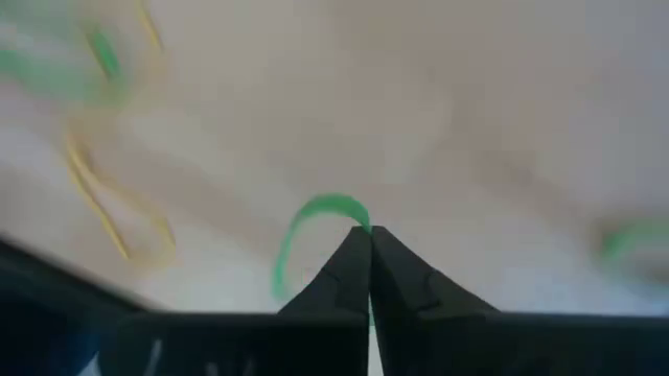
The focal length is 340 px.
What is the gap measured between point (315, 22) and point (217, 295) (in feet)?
0.485

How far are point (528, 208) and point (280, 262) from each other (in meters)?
0.126

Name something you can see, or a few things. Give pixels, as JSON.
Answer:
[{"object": "green band", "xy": [313, 235]}]

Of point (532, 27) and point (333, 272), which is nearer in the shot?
point (333, 272)

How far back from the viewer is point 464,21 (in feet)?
0.439

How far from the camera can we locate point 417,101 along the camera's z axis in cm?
14.6

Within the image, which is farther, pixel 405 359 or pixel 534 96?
pixel 534 96

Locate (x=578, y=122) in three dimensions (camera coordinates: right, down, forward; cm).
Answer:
(10.8, -2.9, 14.7)

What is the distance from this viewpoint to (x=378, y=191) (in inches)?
6.38

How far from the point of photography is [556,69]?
0.139m

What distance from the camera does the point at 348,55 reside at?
14.0 cm

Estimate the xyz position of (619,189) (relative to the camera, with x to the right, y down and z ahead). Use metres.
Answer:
(0.135, 0.000, 0.158)

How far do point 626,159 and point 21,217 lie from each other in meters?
0.296

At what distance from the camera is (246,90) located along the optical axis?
146mm

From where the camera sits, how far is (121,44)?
0.461ft

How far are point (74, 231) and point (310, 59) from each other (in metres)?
0.151

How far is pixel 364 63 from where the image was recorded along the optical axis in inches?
5.55
